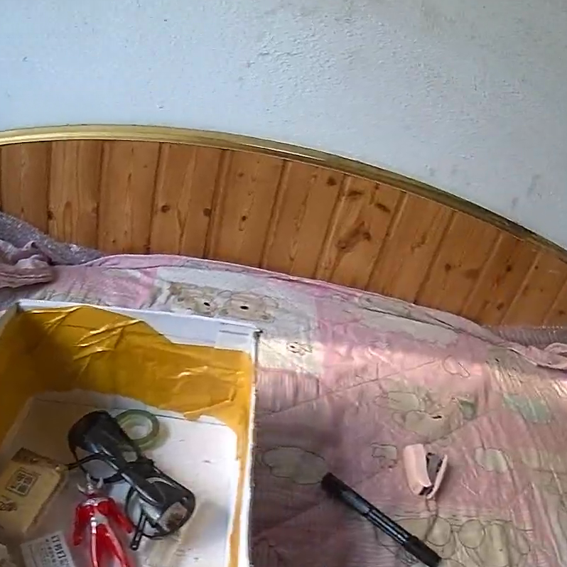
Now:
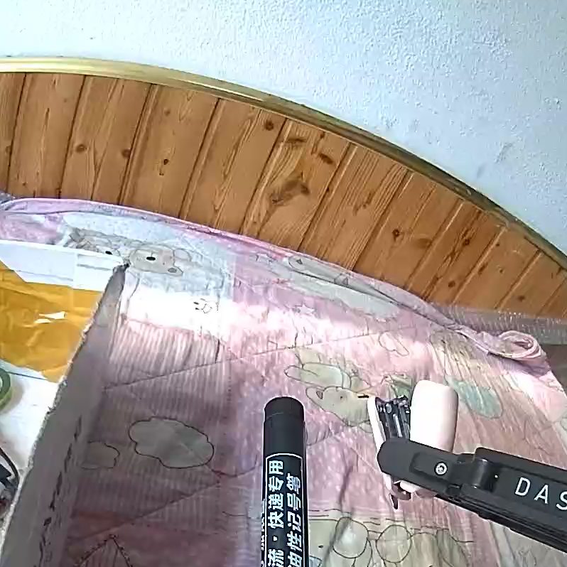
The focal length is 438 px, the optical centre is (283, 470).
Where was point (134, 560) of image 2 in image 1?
[283, 555]
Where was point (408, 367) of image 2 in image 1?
[470, 387]
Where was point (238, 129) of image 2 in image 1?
[304, 186]
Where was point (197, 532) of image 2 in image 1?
[326, 531]
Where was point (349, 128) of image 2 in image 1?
[399, 178]
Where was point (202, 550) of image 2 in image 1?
[332, 544]
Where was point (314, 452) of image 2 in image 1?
[404, 466]
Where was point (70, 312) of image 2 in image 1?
[211, 367]
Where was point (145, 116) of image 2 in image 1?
[221, 179]
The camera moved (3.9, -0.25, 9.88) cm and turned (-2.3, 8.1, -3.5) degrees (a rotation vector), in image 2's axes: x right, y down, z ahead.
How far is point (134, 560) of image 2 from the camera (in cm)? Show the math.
Match in image 1: (283, 555)
Lens distortion: too large to triangulate
Depth ~ 26.0 cm
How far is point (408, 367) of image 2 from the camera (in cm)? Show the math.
Match in image 1: (470, 387)
Lens distortion: too large to triangulate
Depth ~ 53.0 cm
